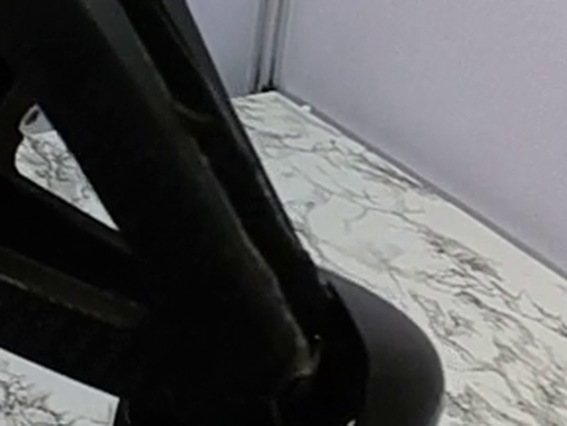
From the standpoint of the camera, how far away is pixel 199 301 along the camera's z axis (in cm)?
6.7

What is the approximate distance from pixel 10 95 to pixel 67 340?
0.047m

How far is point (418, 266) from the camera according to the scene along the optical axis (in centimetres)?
62.0

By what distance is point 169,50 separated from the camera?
0.291 ft

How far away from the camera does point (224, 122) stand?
0.293ft

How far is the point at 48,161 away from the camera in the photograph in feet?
2.200

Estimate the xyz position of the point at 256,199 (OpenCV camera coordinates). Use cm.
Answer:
(-0.4, -0.2, 8.8)

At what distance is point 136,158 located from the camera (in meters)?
0.064

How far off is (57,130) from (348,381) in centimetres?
3.9

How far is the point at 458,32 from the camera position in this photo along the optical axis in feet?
2.323

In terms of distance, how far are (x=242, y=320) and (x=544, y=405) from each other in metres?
0.484

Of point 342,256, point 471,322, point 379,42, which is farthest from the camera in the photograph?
point 379,42

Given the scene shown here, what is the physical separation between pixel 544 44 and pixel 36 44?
65.4cm

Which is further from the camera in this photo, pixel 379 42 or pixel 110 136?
pixel 379 42

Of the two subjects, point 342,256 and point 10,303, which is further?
point 342,256

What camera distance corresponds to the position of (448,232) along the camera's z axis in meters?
0.678

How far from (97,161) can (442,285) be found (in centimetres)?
56.2

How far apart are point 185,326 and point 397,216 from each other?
633mm

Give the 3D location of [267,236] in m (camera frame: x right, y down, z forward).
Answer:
(-0.002, 0.003, 0.088)

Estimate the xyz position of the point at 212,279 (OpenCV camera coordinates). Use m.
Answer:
(-0.007, 0.007, 0.067)

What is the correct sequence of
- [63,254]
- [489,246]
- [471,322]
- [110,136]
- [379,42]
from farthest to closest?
[379,42] > [489,246] > [471,322] > [63,254] > [110,136]

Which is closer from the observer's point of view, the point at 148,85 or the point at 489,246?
the point at 148,85

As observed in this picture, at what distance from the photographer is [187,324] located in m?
0.068
